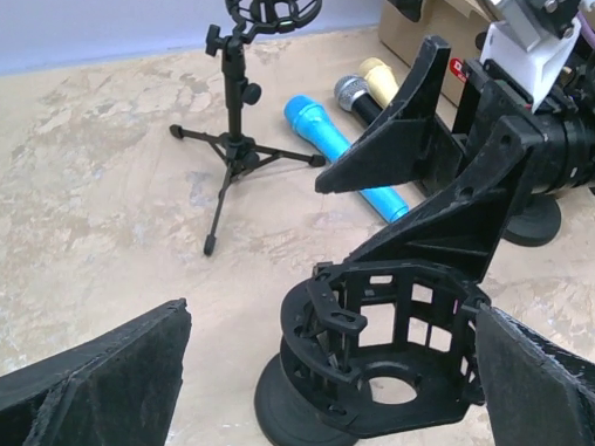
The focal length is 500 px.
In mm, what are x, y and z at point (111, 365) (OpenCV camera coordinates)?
(-36, 28, 104)

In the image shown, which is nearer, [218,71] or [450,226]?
[450,226]

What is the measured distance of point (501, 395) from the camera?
0.11 metres

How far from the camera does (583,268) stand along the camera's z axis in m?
0.59

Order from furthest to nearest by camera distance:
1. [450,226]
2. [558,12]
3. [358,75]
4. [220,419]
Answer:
[358,75] → [220,419] → [450,226] → [558,12]

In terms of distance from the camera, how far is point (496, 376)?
0.389 ft

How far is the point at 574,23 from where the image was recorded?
8.94 inches

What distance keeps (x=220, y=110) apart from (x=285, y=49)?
0.18 metres

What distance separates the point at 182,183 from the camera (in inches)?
24.45

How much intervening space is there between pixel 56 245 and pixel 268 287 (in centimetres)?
22.5

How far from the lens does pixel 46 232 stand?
1.858 ft

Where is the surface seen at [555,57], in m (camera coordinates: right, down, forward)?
(0.130, -0.083, 0.239)

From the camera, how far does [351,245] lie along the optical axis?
0.59 m

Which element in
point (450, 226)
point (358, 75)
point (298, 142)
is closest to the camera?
point (450, 226)

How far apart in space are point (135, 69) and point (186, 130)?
5.53 inches

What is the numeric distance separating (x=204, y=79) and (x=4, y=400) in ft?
2.31

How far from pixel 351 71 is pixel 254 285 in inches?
16.04

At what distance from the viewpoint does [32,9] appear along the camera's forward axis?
68.9 centimetres

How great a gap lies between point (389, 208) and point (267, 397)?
0.26 m

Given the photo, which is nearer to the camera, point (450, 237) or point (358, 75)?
point (450, 237)

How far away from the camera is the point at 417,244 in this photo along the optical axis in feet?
0.87

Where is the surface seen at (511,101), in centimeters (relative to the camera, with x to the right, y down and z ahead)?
(10.8, -6.1, 24.2)

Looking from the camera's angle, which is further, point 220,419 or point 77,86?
point 77,86
